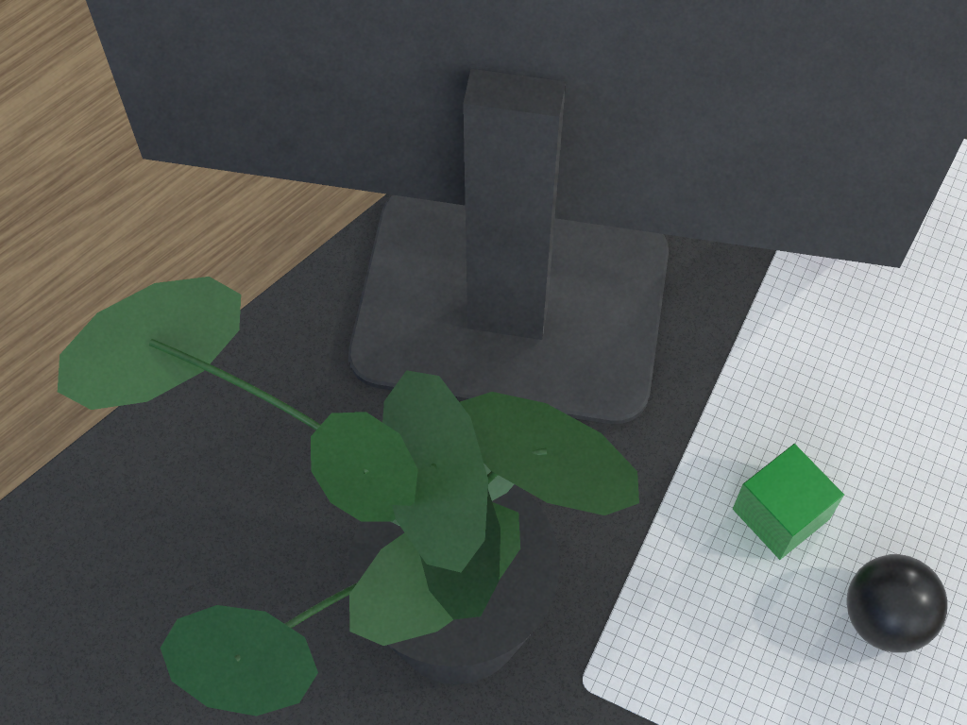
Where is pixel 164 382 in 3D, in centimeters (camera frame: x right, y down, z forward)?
(-17.0, 1.1, 78.3)

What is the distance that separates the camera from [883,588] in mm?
931

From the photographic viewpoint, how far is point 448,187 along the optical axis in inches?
37.80

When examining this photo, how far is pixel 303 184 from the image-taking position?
192.1 centimetres

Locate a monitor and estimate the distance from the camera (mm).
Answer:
(557, 140), 849 mm

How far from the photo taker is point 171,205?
1906 millimetres

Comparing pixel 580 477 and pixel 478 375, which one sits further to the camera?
pixel 478 375

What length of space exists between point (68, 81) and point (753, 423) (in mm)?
1284

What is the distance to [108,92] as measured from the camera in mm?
1988

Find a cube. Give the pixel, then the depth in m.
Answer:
(787, 501), 0.971 m

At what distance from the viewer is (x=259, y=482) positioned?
1029 mm

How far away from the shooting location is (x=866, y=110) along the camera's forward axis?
820 millimetres

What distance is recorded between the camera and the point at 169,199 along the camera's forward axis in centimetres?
191.0

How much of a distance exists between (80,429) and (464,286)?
83.1cm

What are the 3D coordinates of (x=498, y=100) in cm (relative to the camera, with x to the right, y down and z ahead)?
(0.8, -14.9, 83.3)

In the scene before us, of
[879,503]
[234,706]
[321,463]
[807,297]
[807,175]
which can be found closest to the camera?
[321,463]

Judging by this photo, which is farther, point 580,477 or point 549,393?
point 549,393

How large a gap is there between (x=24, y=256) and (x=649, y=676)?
1191mm

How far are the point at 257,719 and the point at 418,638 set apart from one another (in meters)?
0.16
